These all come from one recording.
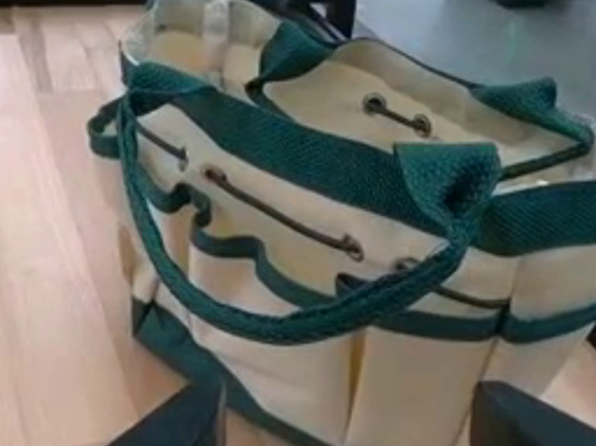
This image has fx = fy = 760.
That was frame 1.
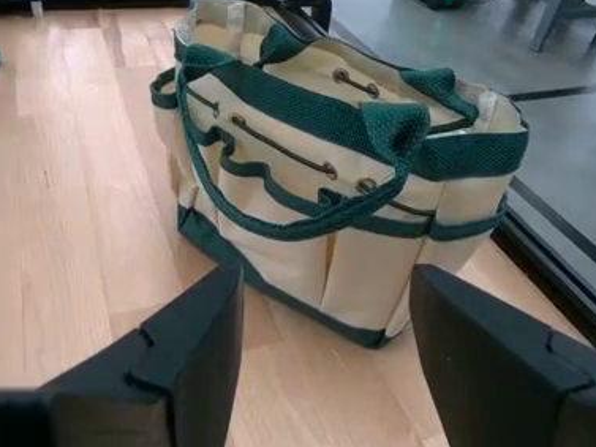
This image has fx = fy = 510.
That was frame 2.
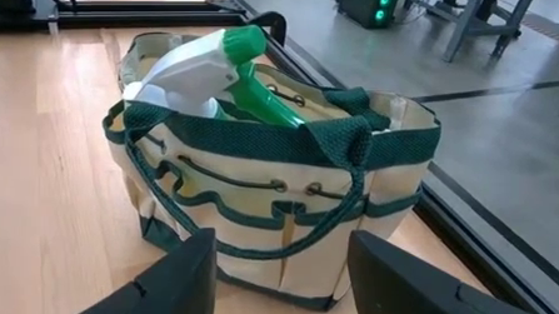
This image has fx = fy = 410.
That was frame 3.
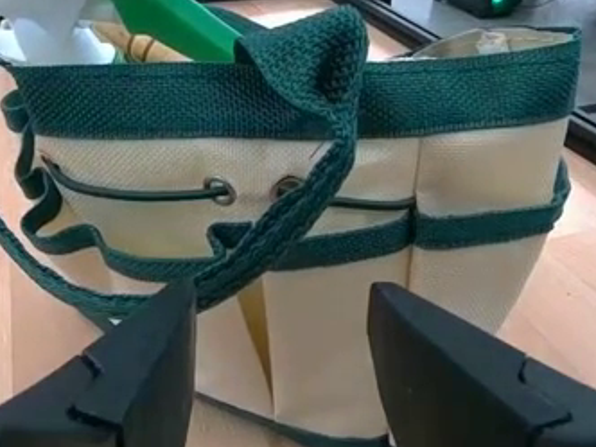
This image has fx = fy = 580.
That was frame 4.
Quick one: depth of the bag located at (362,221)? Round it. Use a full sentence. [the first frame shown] The bag located at (362,221) has a depth from the camera of 24 centimetres.
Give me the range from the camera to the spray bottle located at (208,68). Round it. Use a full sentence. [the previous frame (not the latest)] The spray bottle located at (208,68) is at a depth of 21 centimetres.
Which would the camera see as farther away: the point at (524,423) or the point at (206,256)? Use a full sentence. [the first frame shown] In terms of distance to the camera, between the point at (524,423) and the point at (206,256) the larger belongs to the point at (206,256).
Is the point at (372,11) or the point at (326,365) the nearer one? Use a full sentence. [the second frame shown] In the comparison between the point at (372,11) and the point at (326,365), the closer to the camera is the point at (326,365).
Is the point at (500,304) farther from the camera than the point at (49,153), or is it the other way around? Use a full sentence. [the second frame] Comparing the point at (500,304) with the point at (49,153), the object at greater depth is the point at (49,153).
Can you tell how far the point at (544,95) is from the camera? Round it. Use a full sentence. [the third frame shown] The z-distance from the camera to the point at (544,95) is 296 centimetres.
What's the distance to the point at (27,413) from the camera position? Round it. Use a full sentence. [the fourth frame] Looking through the camera, the point at (27,413) is about 6 centimetres away.
